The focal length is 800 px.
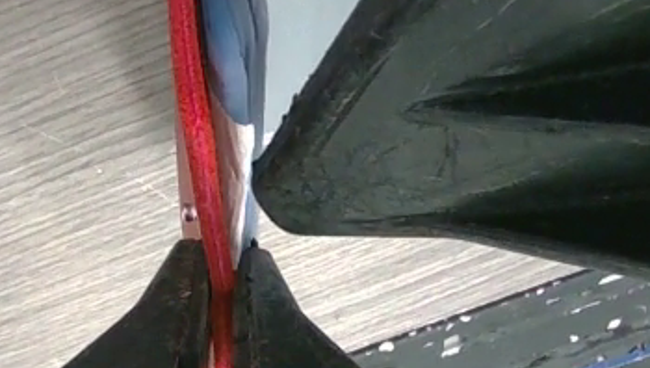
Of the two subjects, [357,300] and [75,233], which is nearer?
[75,233]

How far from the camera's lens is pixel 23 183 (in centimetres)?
21.7

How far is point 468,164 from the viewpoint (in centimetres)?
10.2

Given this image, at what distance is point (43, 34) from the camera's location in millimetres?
191

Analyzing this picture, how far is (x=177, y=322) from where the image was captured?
0.10 m

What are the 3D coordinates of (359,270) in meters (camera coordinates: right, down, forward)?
(0.011, 0.029, 0.276)

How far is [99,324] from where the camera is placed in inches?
10.23

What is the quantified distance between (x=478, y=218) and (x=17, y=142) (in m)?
0.14

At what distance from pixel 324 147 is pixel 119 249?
0.15m

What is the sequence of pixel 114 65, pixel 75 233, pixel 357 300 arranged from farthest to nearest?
pixel 357 300 > pixel 75 233 > pixel 114 65

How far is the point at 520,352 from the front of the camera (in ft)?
1.08

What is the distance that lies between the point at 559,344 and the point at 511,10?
0.28 m

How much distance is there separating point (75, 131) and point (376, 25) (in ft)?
0.47

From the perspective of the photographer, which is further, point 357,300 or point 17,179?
point 357,300

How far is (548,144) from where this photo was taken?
0.10 meters

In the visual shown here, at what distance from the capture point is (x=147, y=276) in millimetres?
252

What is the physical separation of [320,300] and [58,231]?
95mm

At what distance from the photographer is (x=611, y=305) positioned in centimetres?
32.6

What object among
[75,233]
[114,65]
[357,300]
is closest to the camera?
[114,65]

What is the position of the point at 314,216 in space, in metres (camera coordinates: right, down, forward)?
(-0.002, 0.005, 0.117)

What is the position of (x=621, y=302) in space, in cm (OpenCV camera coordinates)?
(11.3, 4.5, 32.6)

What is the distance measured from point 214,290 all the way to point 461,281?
0.620 ft
